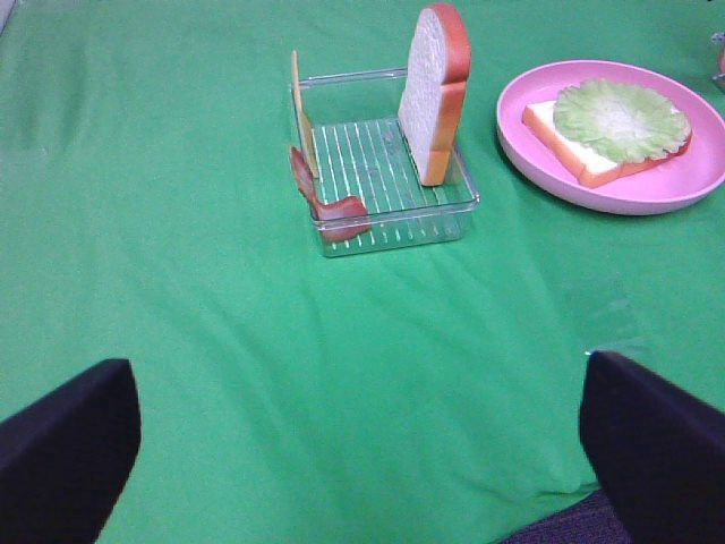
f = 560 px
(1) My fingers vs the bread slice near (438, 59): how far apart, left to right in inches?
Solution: Compared with the fingertips, the bread slice near (438, 59) sits off to the side by 2.6 inches to the right.
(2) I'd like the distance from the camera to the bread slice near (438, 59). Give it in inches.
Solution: Looking through the camera, the bread slice near (438, 59) is about 17.4 inches away.
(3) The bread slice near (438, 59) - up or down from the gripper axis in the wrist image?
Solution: Per the wrist feed, pointing the jaws at the bread slice near (438, 59) needs a move up.
